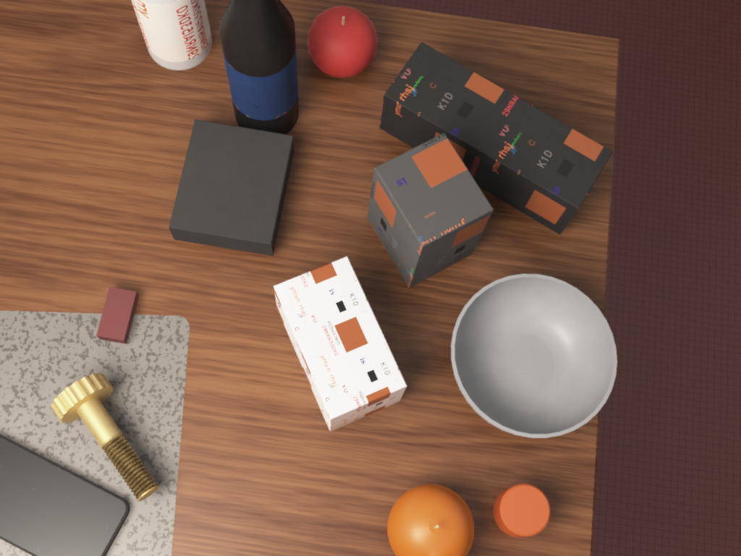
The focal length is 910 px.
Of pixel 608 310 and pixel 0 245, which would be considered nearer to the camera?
pixel 0 245

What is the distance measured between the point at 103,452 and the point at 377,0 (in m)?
1.184

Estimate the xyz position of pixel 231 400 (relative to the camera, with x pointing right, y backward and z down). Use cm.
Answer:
(-11.8, -76.8, 10.4)

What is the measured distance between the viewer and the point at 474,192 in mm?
715

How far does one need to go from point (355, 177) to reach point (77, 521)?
37.9 centimetres

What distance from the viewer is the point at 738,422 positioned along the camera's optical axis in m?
1.496

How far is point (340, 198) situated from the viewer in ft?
2.719

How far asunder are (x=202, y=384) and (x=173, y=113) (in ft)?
0.846

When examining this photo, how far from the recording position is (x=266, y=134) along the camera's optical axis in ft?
2.653

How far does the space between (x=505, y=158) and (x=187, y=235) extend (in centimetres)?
28.3

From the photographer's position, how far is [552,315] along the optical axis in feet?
2.599

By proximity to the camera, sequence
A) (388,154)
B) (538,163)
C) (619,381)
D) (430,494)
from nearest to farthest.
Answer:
(430,494) → (538,163) → (388,154) → (619,381)

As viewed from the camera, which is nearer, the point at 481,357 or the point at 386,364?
the point at 386,364

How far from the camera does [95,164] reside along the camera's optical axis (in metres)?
0.826

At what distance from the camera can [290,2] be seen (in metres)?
0.887

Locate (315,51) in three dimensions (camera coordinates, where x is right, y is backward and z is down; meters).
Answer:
(-0.050, -0.825, -0.206)

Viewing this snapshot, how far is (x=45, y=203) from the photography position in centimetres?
81.2
